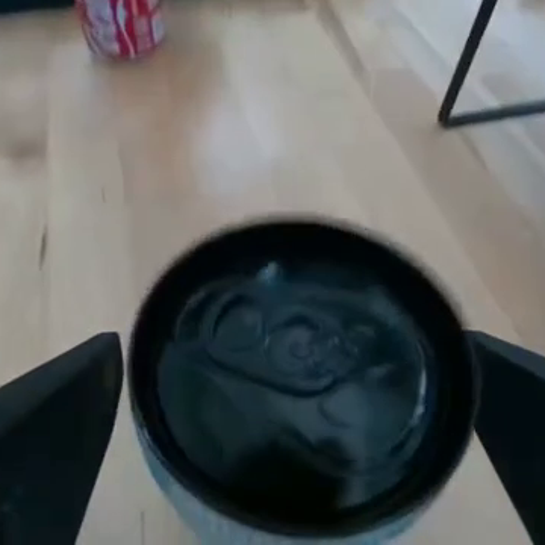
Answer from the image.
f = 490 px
Tell me the horizontal and vertical moves to align the end effector with the red can near (120, 21). (in cm) Answer in a sentence.
Centering the claw on the red can near (120, 21) means moving it 10.8 centimetres left and 10.5 centimetres up.
what's the forward distance to the red can near (120, 21) from the fingertips along the tool axis
(in cm) Answer in a sentence.
Ignoring sideways offset, the red can near (120, 21) is ahead of the fingertips along the gripper's pointing direction by 32.6 centimetres.
